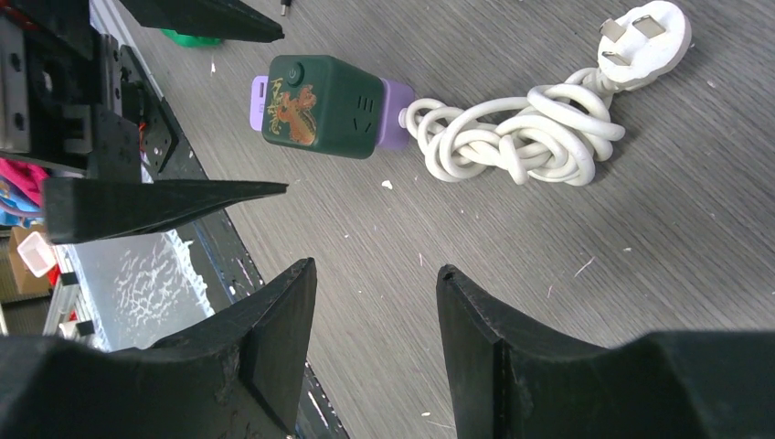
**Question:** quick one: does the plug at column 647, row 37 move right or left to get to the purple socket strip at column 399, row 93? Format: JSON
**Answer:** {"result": "left"}

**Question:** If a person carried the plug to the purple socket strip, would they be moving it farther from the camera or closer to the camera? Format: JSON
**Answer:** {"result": "farther"}

